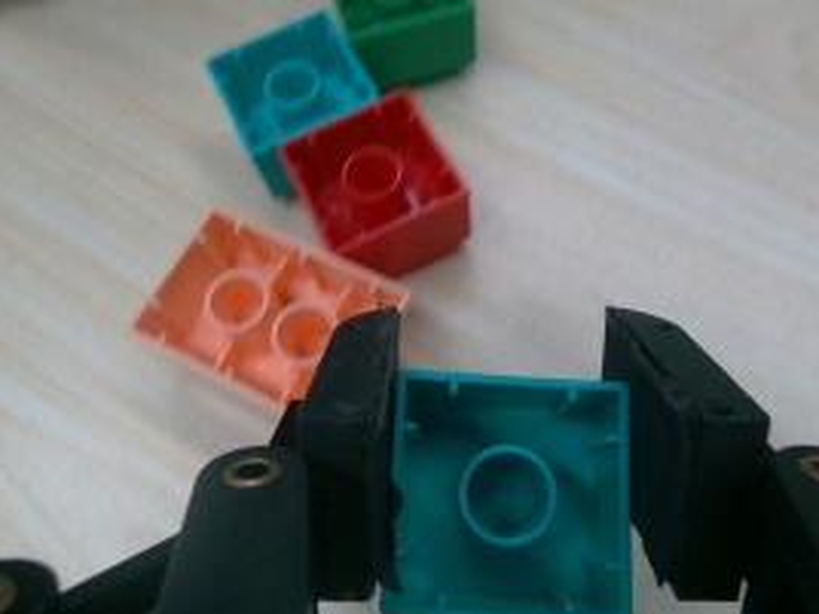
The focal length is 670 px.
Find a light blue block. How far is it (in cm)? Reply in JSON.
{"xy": [288, 99], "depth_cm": 15.9}
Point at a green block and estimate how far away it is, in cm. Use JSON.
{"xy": [398, 1], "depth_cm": 15.9}
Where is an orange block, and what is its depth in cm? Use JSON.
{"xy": [264, 313], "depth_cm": 13.2}
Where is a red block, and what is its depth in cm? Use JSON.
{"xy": [377, 181], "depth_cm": 14.8}
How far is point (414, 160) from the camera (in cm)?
15.3
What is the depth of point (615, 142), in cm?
16.7
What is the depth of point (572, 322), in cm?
15.0
